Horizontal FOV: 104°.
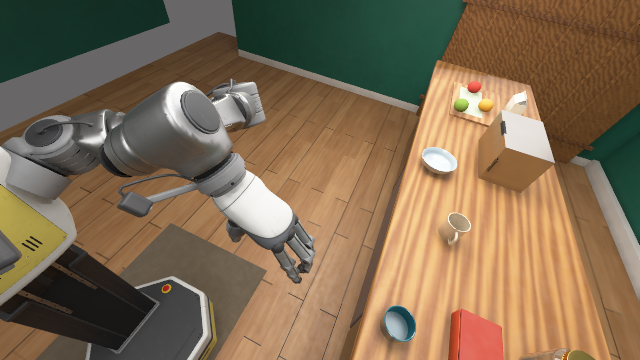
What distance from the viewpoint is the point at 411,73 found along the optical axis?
3.03 metres

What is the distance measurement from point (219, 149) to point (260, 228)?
0.11m

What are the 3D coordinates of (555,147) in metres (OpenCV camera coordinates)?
(2.687, -0.371, 2.876)

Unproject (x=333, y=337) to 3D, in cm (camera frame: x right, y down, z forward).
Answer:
(8.4, 97.8, 156.6)

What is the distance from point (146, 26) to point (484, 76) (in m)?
4.85

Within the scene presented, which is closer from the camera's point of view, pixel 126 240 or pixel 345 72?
pixel 126 240

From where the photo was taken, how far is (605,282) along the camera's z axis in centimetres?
200.9

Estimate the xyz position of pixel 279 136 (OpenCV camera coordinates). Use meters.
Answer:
(-0.440, -0.472, 2.737)

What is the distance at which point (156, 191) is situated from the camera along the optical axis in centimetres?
211.9

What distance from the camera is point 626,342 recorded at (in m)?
1.73

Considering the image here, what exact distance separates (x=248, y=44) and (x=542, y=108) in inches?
146.85

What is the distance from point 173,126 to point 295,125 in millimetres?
2712

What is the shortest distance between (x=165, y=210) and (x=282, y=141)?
1258 mm

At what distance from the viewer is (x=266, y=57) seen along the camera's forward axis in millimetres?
3673

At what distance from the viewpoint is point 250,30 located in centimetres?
348.7

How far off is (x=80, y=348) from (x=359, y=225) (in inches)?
74.28

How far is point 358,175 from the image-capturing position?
248.4 centimetres

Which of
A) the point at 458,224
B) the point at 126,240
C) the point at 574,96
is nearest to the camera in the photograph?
the point at 458,224

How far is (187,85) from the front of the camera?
27.1 cm

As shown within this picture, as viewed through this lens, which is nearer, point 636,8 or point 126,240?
point 126,240

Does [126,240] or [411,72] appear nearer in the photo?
[126,240]

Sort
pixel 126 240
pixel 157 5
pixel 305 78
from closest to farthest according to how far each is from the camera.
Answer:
pixel 126 240
pixel 305 78
pixel 157 5

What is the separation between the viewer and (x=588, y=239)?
227.0 cm
